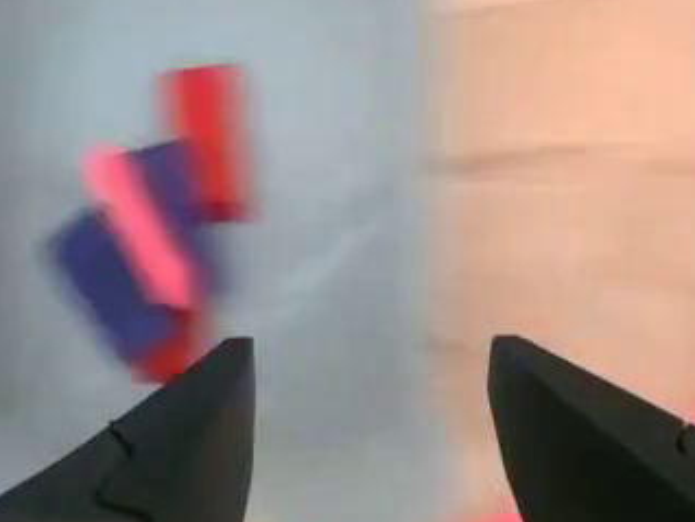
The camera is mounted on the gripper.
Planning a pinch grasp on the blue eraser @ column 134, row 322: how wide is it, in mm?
18 mm
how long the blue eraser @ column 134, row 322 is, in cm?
4.8 cm
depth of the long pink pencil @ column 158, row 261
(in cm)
20.9 cm
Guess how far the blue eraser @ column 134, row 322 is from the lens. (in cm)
21.5 cm
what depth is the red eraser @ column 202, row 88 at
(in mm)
223 mm
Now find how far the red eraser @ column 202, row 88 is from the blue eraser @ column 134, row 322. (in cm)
7.6 cm
